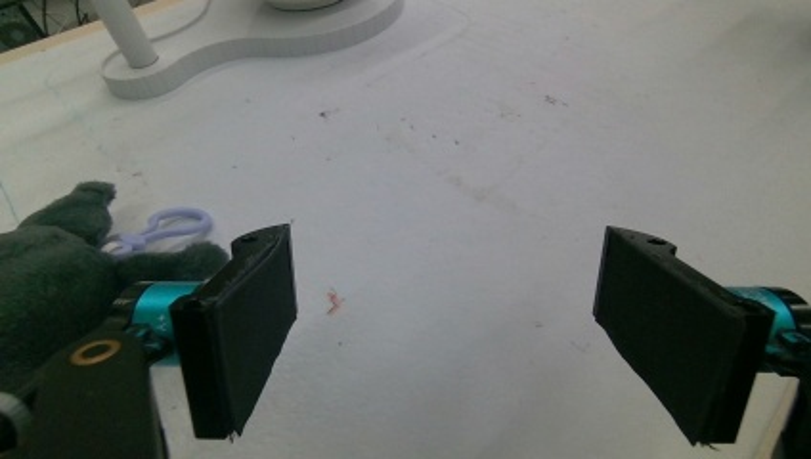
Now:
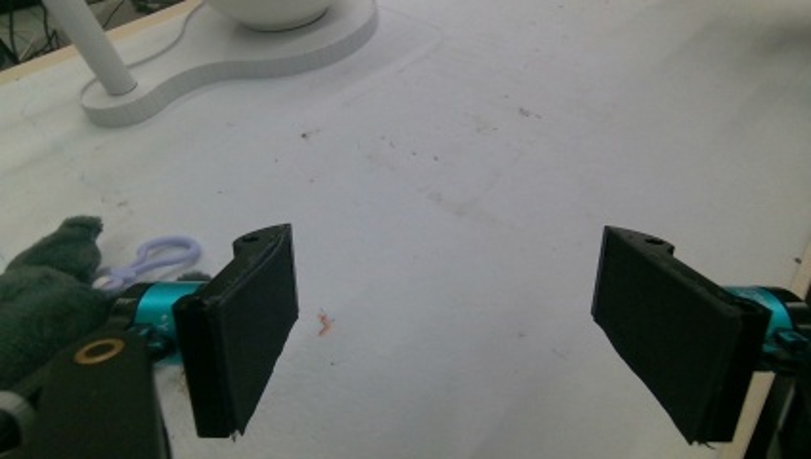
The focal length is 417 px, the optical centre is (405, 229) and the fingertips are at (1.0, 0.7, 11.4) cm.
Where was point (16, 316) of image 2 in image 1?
[21, 273]
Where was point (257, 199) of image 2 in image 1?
[271, 176]
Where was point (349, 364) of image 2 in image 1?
[357, 345]
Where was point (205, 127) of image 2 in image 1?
[224, 102]
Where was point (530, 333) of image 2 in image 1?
[548, 324]
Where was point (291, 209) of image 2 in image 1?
[305, 187]
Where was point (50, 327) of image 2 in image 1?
[55, 286]
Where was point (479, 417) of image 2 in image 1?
[491, 408]
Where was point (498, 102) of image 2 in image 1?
[523, 88]
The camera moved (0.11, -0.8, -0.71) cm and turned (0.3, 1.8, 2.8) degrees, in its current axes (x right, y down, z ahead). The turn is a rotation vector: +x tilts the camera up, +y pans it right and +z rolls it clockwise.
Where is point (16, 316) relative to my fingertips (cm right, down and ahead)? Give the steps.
In image 1: (21, 273)
Lens distortion: small
Without the rotation = (21, 273) rotated by (-0.3, -1.8, -2.8) degrees = (-1, 296)
Disparity in y = 296 − 316 = -20 px
Pixels from centre = 296 − 229 = 67 px
Depth = (focal length × move down − pixels from centre × move ahead) ÷ disparity = (417 × (-0.8) − 67 × (-0.71)) ÷ (-20) = (-333.6 − (-47.57)) ÷ (-20) = -286.03 ÷ (-20) = 14.3 cm
Right of the camera ≈ -13.5 cm
Down from the camera ≈ 3.0 cm
Offset = (right, down, depth) − fingertips = (-13.5, 3.0, 14.3) − (1.0, 0.7, 11.4) = (-14.5, 2.3, 2.9) cm
Between the fingers? no
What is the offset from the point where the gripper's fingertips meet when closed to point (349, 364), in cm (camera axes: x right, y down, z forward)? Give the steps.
In image 1: (357, 345)
Lens distortion: small
Without the rotation = (357, 345) rotated by (-0.3, -1.8, -2.8) degrees = (349, 350)
Disparity in y = 350 − 364 = -14 px
Pixels from centre = 350 − 229 = 121 px
Depth = (focal length × move down − pixels from centre × move ahead) ÷ disparity = (417 × (-0.8) − 121 × (-0.71)) ÷ (-14) = (-333.6 − (-85.91)) ÷ (-14) = -247.69 ÷ (-14) = 17.7 cm
Right of the camera = (x − centre x) × depth ÷ focal length = (349 − 405) × 17.7 ÷ 417 = -2.4 cm
Down from the camera = (y − centre y) × depth ÷ focal length = (364 − 229) × 17.7 ÷ 417 = 5.7 cm
Offset = (right, down, depth) − fingertips = (-2.4, 5.7, 17.7) − (1.0, 0.7, 11.4) = (-3.4, 5.0, 6.3) cm
Between the fingers? no
